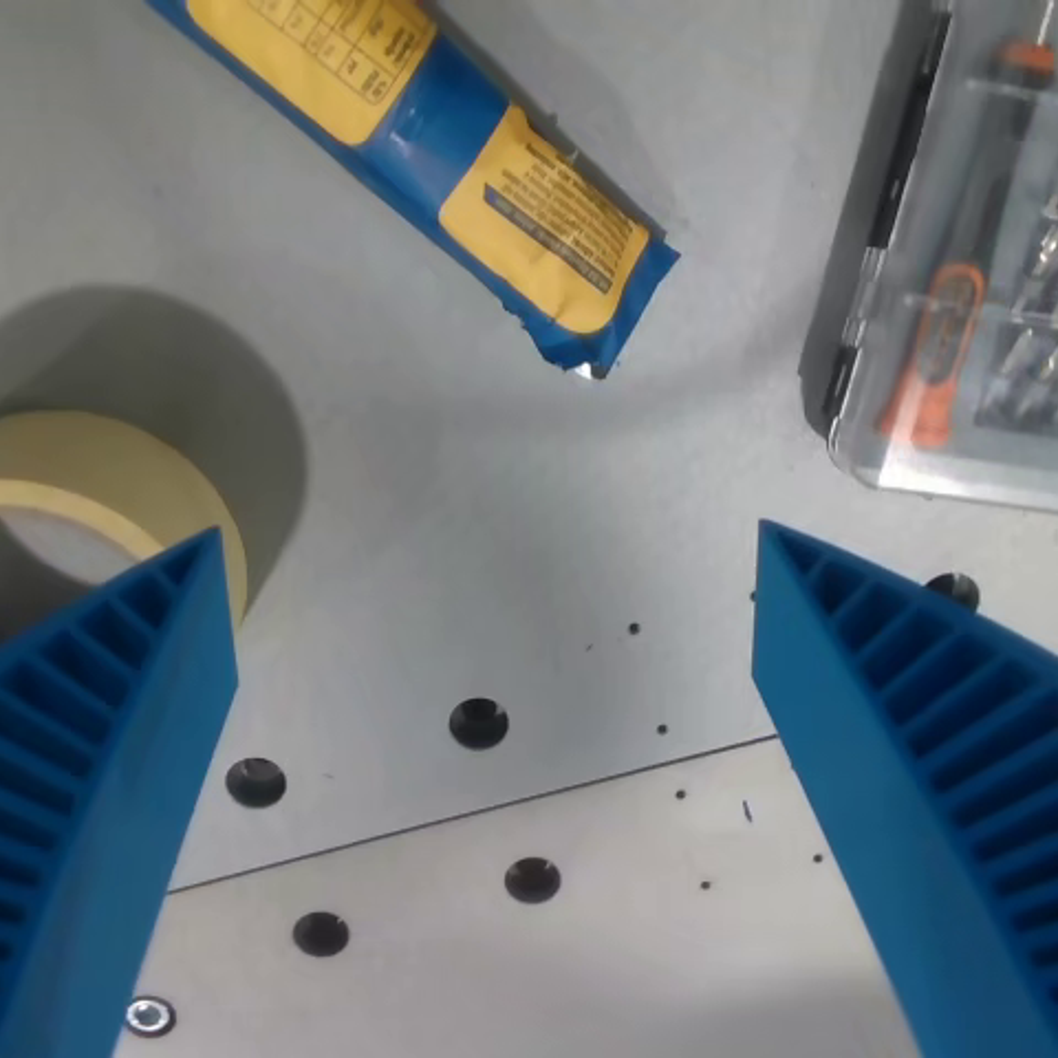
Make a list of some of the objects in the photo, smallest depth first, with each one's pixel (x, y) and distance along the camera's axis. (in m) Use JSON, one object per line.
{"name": "blue and yellow packet", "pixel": [375, 84], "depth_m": 0.292}
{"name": "orange and black screwdriver", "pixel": [918, 413], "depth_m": 0.339}
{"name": "small metal nut", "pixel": [148, 1017], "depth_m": 0.439}

